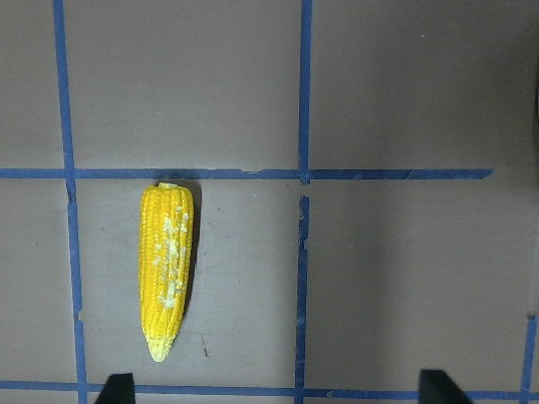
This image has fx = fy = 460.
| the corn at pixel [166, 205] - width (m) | 0.048 |
